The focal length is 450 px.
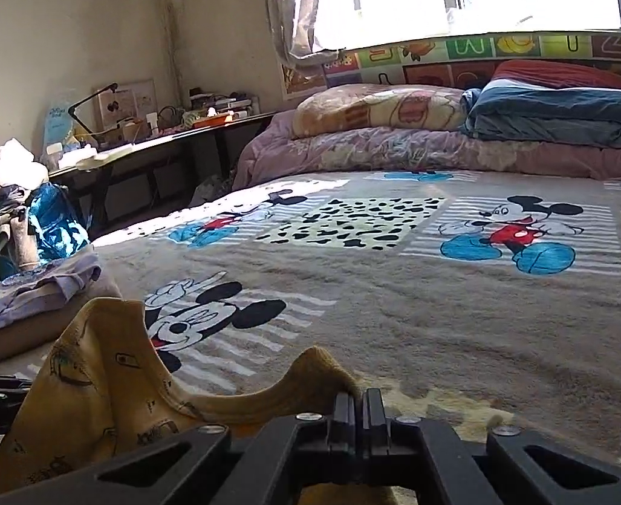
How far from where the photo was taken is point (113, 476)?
0.067 metres

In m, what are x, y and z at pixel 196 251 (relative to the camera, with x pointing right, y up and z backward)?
(-0.201, 0.003, -0.779)

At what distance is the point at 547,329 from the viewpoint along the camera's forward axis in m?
0.355

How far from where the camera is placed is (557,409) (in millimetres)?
267

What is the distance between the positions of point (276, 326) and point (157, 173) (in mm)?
2005

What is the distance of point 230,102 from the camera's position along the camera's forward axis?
74.29 inches

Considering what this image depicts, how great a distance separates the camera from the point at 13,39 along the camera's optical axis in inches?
59.05

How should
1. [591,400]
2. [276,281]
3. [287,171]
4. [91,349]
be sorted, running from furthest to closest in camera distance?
[287,171] > [276,281] > [591,400] > [91,349]

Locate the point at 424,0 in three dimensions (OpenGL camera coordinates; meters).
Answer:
(0.415, 0.996, -1.524)

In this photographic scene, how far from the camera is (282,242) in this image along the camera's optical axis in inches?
29.21

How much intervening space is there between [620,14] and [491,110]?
814mm

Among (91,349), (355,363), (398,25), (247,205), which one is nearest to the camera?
(91,349)

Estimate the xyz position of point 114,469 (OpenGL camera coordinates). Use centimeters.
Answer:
(-3.6, -3.7, -6.8)

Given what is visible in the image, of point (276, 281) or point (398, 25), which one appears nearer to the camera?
point (276, 281)

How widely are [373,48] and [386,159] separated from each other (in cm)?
63.7

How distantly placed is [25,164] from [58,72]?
2.060 feet

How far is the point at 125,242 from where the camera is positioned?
95.2 centimetres

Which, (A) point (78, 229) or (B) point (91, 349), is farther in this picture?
(A) point (78, 229)

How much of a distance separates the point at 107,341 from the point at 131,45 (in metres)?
2.297

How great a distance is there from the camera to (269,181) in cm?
145.8

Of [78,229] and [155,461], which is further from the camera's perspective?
[78,229]

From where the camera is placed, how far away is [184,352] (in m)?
0.431

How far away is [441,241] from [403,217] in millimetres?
161
